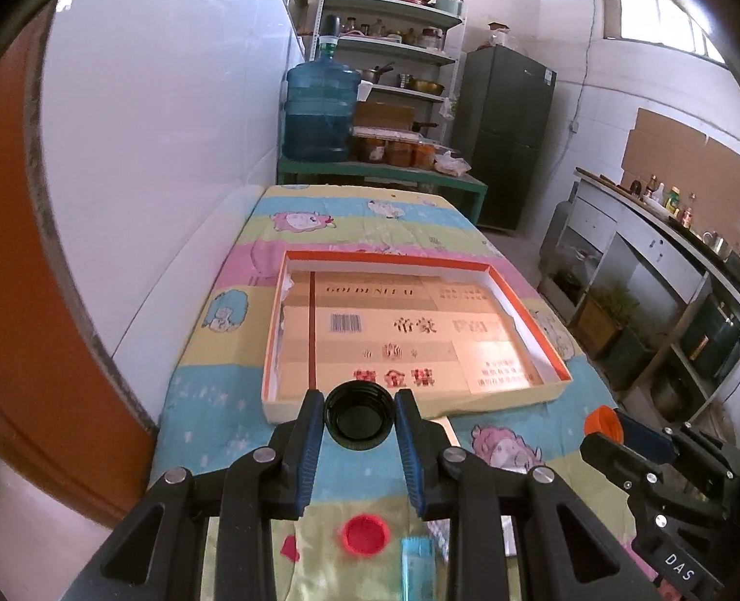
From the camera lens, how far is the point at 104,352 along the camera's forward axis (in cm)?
13.6

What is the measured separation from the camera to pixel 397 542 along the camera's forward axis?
5.96 inches

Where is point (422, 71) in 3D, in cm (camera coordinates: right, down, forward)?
(42.7, -181.0, 180.5)

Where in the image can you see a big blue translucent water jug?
(321, 114)

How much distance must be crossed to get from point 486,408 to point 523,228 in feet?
8.15

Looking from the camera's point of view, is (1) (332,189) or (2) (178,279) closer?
(2) (178,279)

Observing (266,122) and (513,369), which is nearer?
(513,369)

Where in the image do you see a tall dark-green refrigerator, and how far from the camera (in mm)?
(507, 137), 1757 mm

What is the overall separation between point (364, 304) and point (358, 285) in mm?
39

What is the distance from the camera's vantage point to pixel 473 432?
0.23 meters

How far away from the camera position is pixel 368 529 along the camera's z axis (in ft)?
0.50

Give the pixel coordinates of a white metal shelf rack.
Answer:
(400, 49)

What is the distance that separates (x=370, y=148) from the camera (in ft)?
3.34

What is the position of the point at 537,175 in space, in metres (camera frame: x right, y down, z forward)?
(1.377, -1.049, 2.024)

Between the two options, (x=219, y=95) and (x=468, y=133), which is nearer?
(x=219, y=95)

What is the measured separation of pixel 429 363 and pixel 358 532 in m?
0.17

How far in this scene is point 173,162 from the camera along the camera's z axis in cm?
21.8

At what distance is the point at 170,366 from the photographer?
232mm

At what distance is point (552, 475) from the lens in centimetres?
6.0

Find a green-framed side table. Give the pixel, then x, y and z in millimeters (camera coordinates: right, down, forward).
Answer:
(382,175), at (48, -456, 1016)

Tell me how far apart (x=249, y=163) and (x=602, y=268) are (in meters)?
1.46
